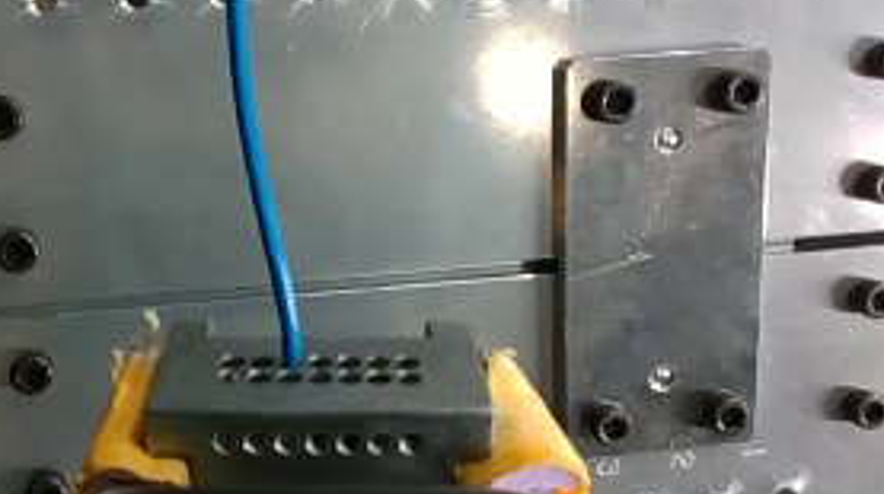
<question>If you guide a person facing the camera toward the black plate at (x=659, y=278) by clock directions, with 12 straight ahead, is it closer to 9 o'clock or 3 o'clock?</question>
<answer>9 o'clock.</answer>
<question>Pushing the black plate at (x=659, y=278) leftward: does that bring it nearer the image centre?</question>
<answer>Yes.</answer>
